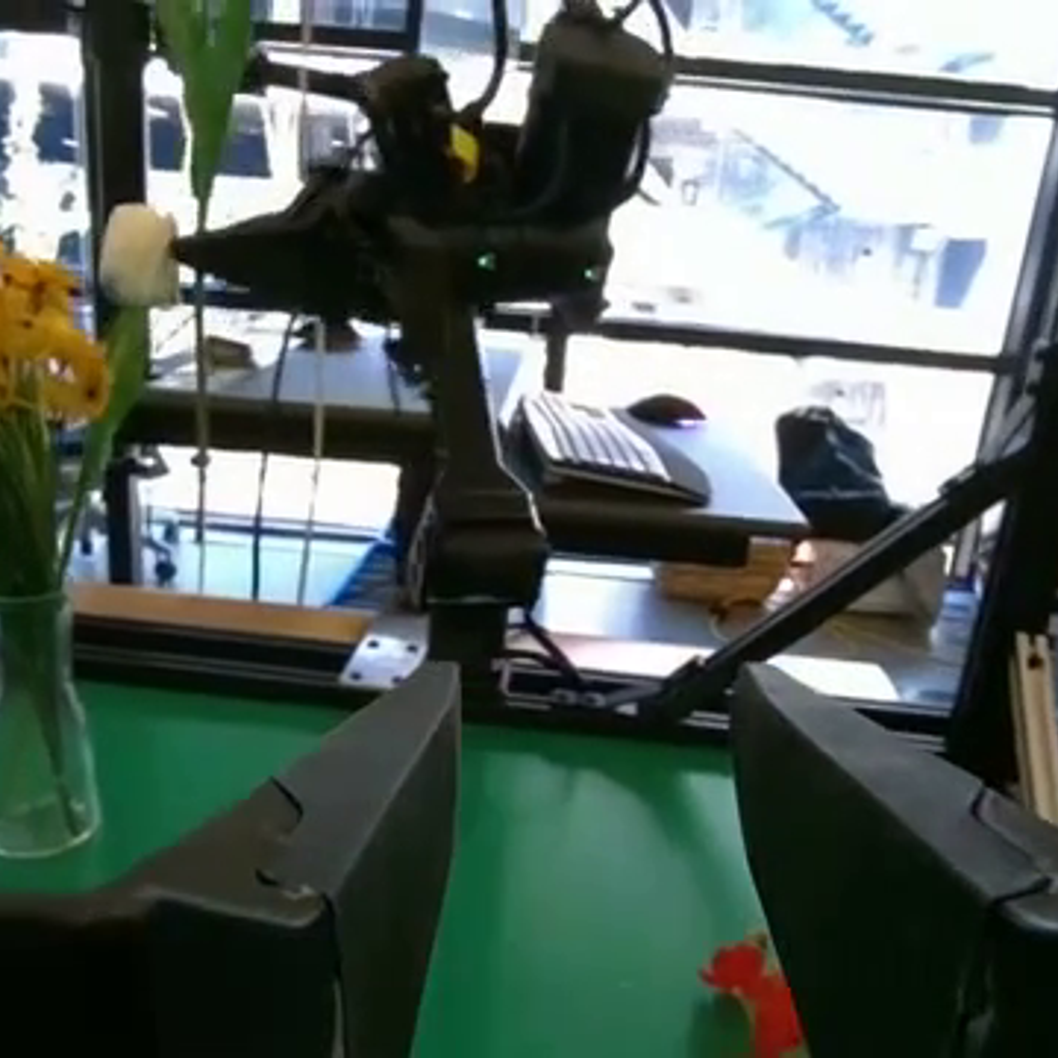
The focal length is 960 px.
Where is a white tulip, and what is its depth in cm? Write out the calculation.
Position in the image: (139, 233)
Edge pixels: (139, 204), (139, 304)
Apparent span = 304 - 204 = 100 px
True span: about 4.5 cm
Depth = focal length * true span / apparent span = 960 * 4.5 / 100 = 43.2 cm
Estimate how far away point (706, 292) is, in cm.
334.4
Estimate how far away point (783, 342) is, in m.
3.366
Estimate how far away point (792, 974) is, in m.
0.088
